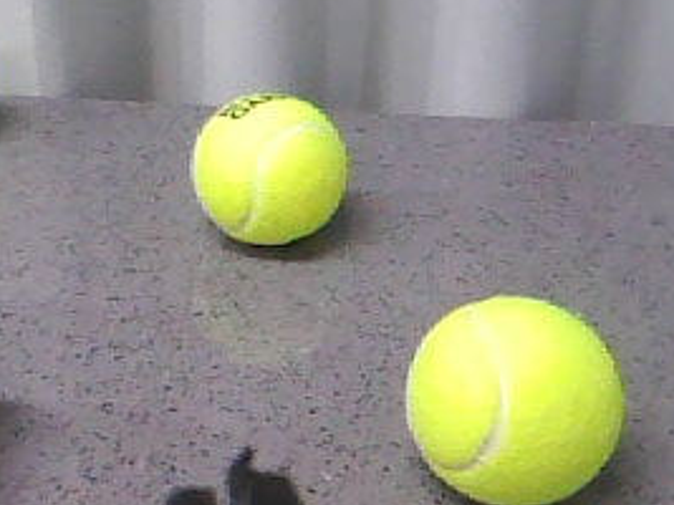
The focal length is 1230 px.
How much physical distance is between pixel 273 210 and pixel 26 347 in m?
0.118

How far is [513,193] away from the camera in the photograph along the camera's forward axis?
1.979 ft

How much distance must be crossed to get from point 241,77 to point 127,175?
10.9 centimetres

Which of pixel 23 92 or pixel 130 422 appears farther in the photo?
pixel 23 92

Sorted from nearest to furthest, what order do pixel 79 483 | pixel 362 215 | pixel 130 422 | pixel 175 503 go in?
1. pixel 175 503
2. pixel 79 483
3. pixel 130 422
4. pixel 362 215

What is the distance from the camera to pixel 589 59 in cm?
69.1

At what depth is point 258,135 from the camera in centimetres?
51.5

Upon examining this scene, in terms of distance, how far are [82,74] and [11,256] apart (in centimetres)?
19.1

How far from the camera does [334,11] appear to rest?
0.679 meters

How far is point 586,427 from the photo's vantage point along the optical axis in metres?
0.377

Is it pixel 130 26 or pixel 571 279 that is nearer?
pixel 571 279

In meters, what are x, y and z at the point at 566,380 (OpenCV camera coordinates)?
(0.068, 0.038, 0.377)

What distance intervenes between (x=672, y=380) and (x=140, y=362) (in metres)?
0.197

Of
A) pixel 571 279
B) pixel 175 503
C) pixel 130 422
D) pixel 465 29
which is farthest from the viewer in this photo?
pixel 465 29

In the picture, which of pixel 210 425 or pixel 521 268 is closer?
pixel 210 425

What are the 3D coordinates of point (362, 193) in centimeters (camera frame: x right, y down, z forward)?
(1.2, -2.9, 59.8)

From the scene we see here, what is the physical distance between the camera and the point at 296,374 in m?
0.462

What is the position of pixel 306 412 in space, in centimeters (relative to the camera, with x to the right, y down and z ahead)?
(-1.1, 5.7, 44.0)

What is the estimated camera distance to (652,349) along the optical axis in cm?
48.7

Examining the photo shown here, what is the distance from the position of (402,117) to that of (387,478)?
310 mm

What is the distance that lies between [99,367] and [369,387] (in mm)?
101

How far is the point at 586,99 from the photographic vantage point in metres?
0.701

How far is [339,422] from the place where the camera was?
1.432ft
